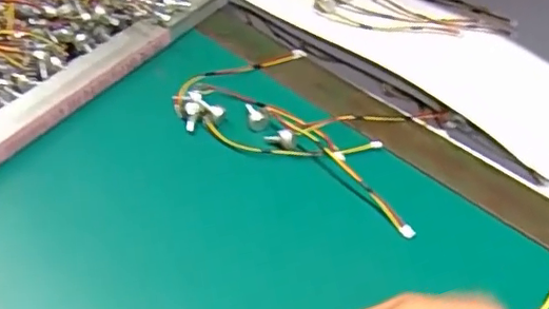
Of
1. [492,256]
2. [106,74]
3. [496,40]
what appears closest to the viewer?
[492,256]

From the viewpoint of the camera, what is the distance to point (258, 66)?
0.575 m

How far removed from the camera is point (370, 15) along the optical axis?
603 millimetres

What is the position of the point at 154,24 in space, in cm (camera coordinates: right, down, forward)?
(-11.5, -12.5, 57.1)

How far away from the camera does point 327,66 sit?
1.940ft

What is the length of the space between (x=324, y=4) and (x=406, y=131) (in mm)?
171

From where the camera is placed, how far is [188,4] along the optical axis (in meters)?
0.610

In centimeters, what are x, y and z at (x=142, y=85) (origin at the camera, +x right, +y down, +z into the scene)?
(-11.7, -6.1, 53.1)

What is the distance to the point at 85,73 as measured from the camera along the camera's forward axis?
51.5 centimetres

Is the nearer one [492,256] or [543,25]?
[492,256]

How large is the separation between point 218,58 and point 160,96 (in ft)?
0.288

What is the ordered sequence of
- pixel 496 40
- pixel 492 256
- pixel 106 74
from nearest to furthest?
pixel 492 256 → pixel 106 74 → pixel 496 40

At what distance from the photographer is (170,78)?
0.540m

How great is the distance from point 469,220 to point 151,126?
0.270m

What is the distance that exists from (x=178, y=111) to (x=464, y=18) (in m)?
0.301

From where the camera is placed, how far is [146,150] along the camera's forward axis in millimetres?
495

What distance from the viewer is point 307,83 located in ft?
1.843

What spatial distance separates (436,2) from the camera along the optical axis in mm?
617

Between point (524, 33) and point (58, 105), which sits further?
point (524, 33)

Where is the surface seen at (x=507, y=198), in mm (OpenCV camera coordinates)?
(190, 36, 483)

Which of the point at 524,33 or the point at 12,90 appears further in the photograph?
the point at 524,33

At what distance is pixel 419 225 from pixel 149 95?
254 mm

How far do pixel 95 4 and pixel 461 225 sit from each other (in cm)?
38.2
